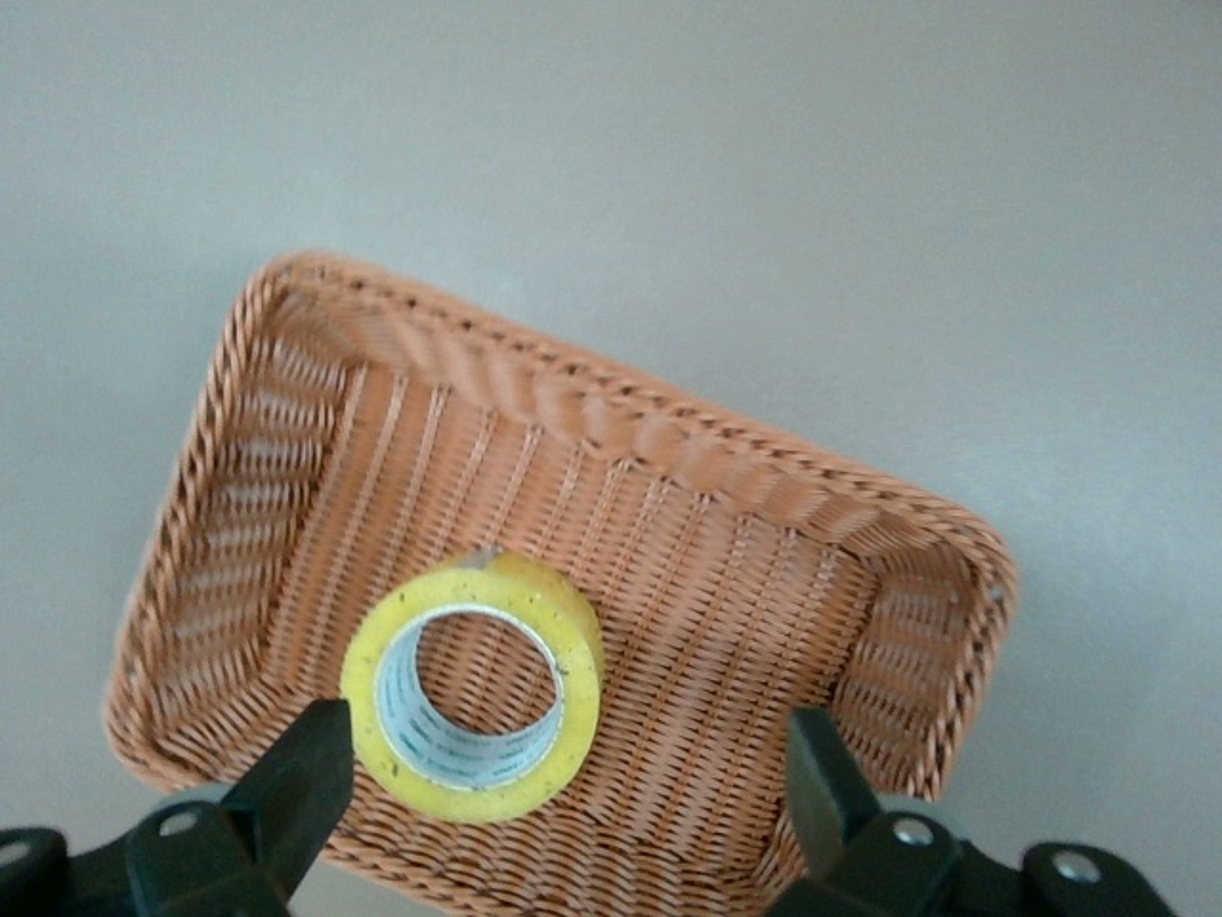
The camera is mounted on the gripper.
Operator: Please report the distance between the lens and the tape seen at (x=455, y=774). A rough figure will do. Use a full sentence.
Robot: The tape seen at (x=455, y=774) has a depth from the camera of 0.33 m.
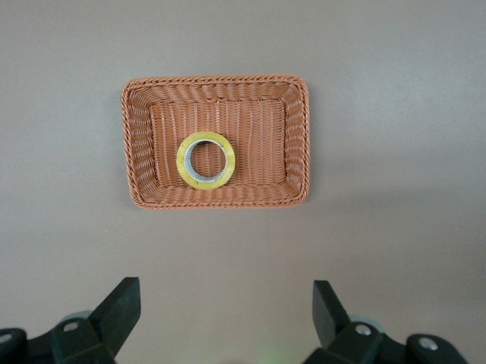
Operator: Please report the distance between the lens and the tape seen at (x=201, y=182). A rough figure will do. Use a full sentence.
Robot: The tape seen at (x=201, y=182) has a depth from the camera of 0.57 m.
